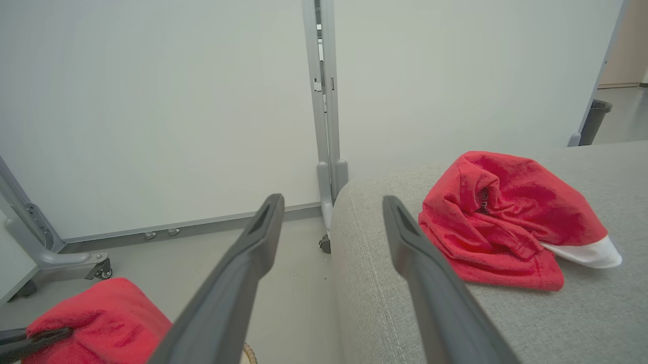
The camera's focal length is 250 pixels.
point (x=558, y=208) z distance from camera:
23 cm
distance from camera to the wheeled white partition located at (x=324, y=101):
75 cm
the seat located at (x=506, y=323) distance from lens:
21 cm
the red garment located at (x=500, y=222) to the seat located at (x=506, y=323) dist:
9 cm
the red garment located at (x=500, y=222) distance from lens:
25 cm
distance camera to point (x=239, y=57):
67 cm
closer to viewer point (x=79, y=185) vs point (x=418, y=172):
point (x=418, y=172)
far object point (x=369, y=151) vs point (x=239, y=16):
point (x=369, y=151)
